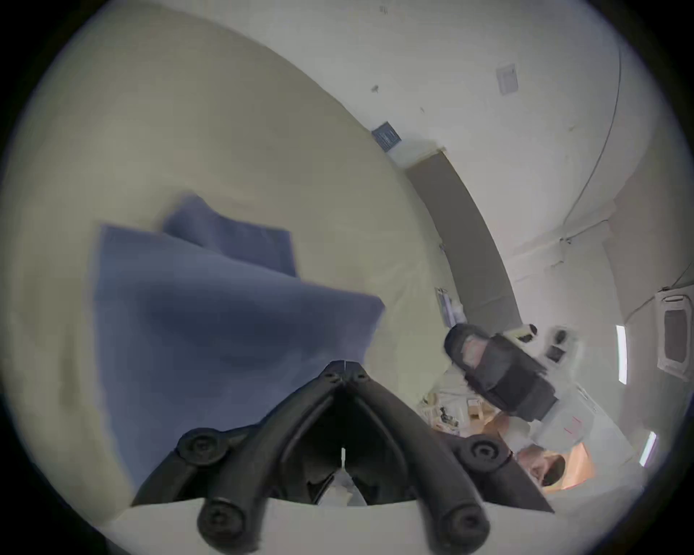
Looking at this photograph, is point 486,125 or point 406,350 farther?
point 486,125

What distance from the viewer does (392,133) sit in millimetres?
1003

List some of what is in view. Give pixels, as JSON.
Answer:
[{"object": "shirt", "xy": [209, 323]}]

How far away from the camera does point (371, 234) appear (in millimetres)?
384

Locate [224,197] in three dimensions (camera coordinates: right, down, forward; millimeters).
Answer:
(-108, -71, 150)

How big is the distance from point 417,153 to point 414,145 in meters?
0.085

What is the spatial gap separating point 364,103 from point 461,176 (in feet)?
3.591

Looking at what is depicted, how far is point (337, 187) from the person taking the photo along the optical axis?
0.333 meters

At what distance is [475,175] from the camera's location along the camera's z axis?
142.7cm

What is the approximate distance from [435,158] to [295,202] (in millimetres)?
1269

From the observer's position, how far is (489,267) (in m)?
0.860

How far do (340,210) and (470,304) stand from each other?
2.839 feet

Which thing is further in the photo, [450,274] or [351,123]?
[450,274]

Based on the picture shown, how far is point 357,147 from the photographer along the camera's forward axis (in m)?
0.559

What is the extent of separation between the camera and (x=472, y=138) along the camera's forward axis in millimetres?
1041

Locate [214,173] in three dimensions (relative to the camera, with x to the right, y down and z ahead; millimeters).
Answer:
(-121, -95, 145)

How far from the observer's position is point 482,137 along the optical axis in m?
1.026

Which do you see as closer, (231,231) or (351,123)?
(231,231)
